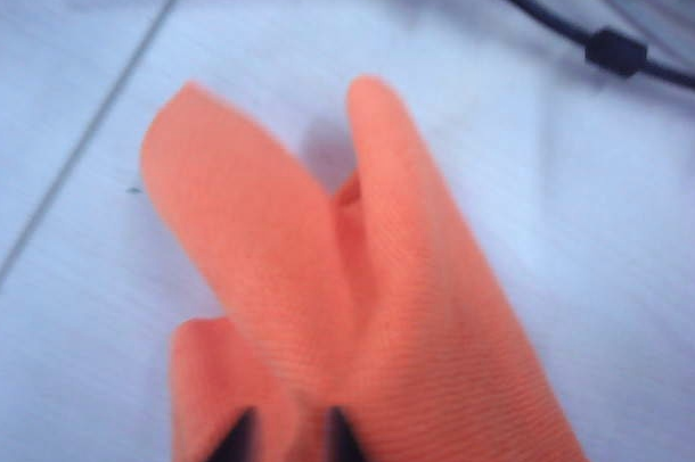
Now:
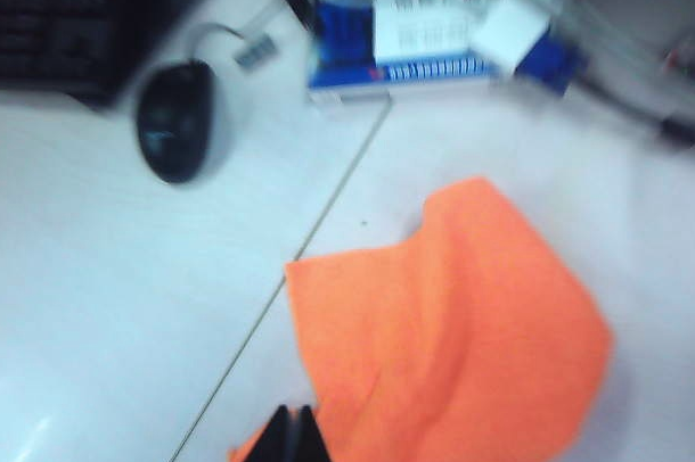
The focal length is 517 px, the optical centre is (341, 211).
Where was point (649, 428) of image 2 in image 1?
out of view
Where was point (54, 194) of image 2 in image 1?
out of view
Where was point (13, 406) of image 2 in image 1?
out of view
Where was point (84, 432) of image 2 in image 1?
out of view
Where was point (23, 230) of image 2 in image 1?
out of view
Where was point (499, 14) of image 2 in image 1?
out of view
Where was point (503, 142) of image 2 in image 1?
[359, 58]
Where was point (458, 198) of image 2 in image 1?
[275, 154]
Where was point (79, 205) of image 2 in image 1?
out of view
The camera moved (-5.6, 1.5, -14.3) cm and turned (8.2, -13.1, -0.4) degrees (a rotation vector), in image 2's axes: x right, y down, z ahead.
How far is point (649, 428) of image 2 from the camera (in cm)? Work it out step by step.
Same point in image 1: out of view, so can't triangulate
Depth by eye ≈ 31.4 cm
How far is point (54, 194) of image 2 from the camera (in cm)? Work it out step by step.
Same point in image 1: out of view, so can't triangulate
Depth by eye ≈ 46.5 cm
